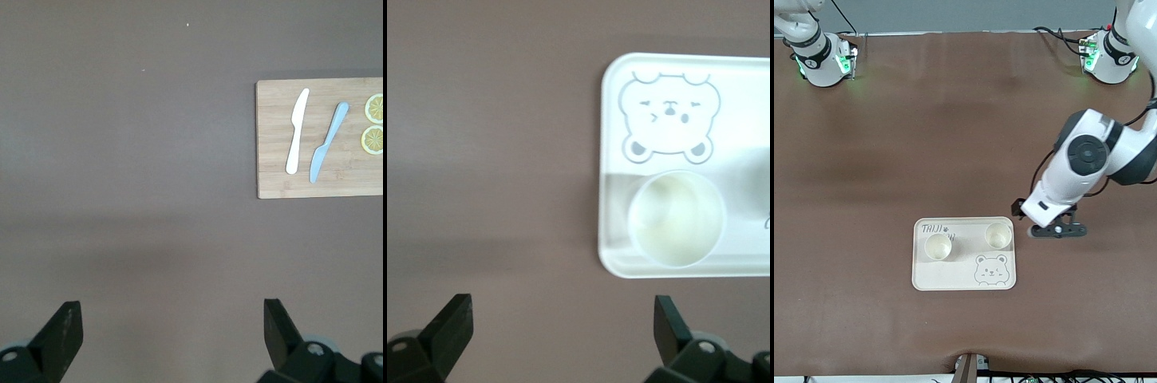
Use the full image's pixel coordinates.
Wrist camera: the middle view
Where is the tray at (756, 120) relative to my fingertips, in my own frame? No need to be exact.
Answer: 19 cm to the right / 12 cm up / 16 cm forward
